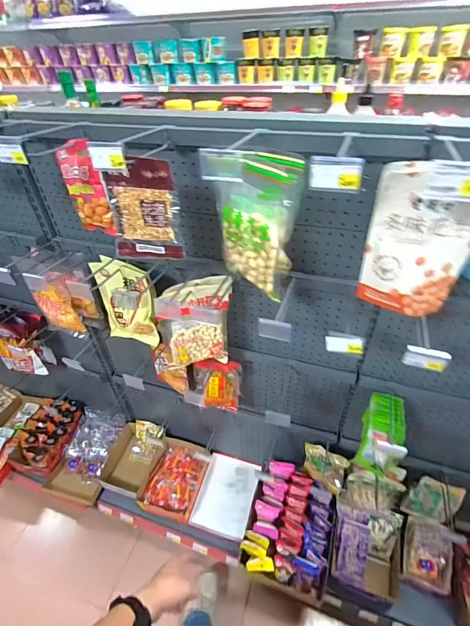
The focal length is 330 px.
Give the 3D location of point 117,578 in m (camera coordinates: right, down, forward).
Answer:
(-0.474, 1.077, 1.392)

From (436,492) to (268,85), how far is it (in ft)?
6.567

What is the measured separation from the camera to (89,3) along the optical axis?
176.1 cm

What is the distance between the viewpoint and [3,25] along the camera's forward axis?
196.0cm

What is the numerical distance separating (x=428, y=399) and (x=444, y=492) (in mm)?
322

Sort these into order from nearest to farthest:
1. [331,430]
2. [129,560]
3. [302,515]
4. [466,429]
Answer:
[466,429] → [331,430] → [302,515] → [129,560]

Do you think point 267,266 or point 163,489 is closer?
point 267,266

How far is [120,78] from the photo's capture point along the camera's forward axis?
77.99 inches

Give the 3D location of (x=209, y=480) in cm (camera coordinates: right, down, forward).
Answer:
(-10.7, 70.5, 142.7)

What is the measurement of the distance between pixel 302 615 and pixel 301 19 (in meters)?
2.633

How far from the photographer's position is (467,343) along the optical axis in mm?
744

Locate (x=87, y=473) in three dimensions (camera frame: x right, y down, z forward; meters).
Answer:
(-0.630, 0.683, 1.451)

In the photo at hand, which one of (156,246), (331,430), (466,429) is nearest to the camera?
(156,246)

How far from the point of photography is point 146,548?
1421 mm

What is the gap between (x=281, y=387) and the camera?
42.02 inches

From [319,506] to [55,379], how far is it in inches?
49.91

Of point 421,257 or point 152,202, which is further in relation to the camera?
point 152,202

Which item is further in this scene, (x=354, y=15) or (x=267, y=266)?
(x=354, y=15)

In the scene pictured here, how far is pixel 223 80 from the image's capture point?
179.8cm

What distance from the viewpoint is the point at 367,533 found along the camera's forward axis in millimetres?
1225

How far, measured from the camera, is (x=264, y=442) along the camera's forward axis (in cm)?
134.1

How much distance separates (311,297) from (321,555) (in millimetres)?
901

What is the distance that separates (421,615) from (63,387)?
160.3 centimetres
